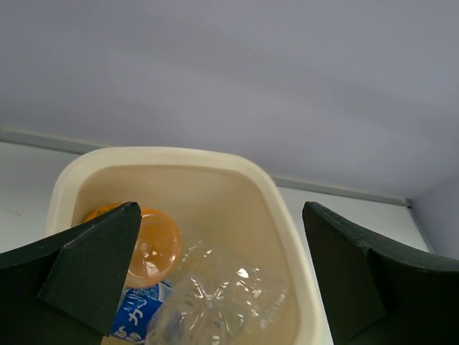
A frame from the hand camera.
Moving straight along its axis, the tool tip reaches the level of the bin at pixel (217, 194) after 4.1 in.
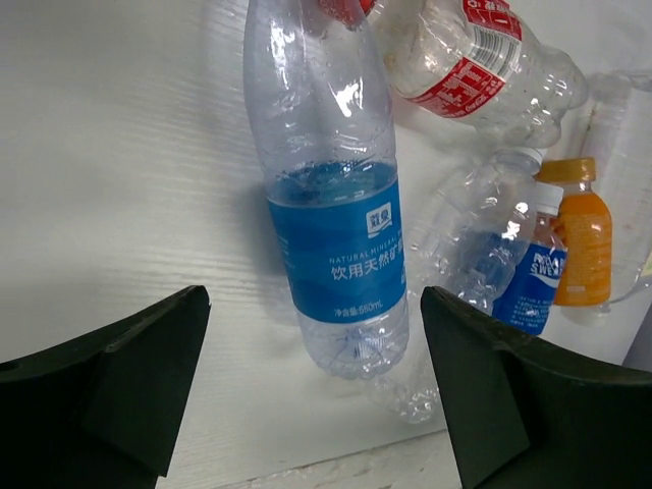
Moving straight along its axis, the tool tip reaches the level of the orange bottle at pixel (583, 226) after 4.9 in.
